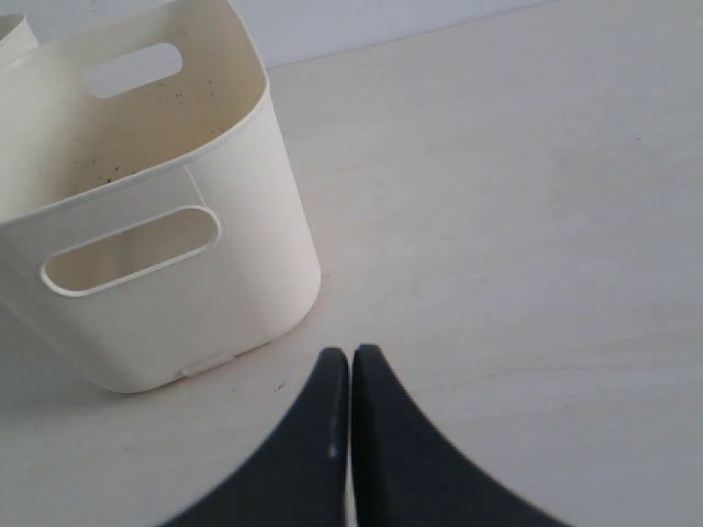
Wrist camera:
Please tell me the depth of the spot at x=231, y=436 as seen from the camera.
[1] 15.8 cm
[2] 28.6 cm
2
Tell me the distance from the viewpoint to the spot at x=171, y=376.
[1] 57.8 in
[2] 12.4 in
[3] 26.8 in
2
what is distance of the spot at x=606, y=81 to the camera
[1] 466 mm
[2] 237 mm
1
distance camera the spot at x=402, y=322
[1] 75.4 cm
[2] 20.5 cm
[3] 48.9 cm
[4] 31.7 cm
4
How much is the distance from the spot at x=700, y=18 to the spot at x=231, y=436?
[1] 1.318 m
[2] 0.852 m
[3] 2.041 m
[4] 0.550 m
4
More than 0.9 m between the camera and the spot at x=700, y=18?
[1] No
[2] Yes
1
